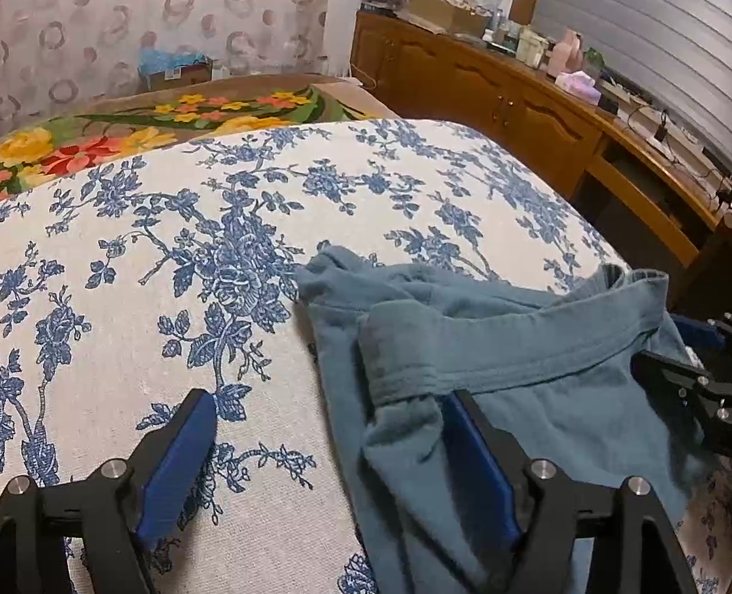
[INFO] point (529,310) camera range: 6 inches.
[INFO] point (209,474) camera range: 4 inches.
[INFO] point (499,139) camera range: 49 inches.
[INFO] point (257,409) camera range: 5 inches.
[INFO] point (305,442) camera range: 4 inches.
